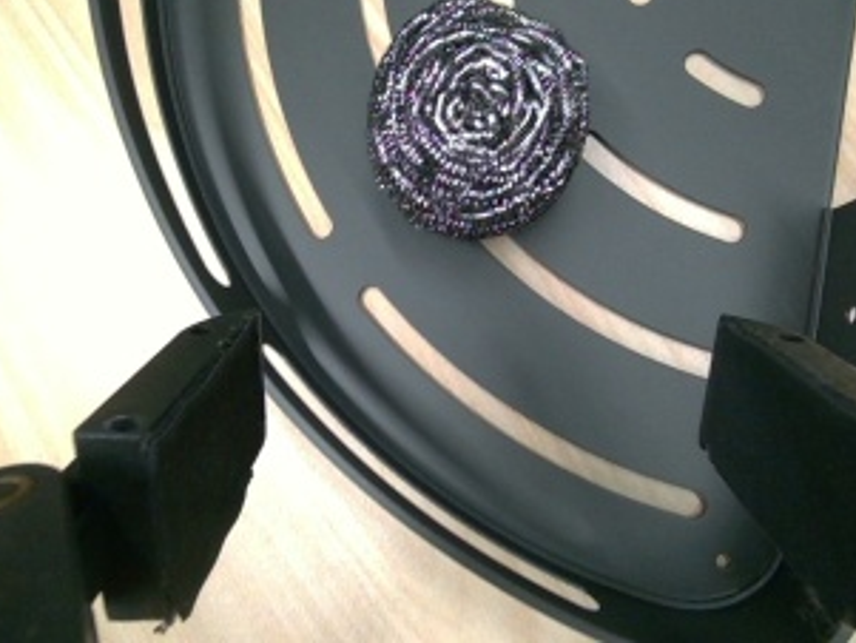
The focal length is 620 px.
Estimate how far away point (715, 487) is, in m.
0.179
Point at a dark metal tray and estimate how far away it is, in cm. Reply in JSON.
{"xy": [735, 18], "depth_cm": 18.5}
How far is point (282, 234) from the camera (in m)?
0.195
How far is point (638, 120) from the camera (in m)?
0.187
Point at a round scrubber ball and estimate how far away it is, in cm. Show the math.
Position in the image: (476, 118)
Edge pixels: (371, 118), (587, 118)
Size in pixels = 587 − 371 = 216 px
True size ≈ 5.6 cm
Distance = focal length × true size ÷ size in pixels = 620 × 5.6 ÷ 216 = 16.1 cm
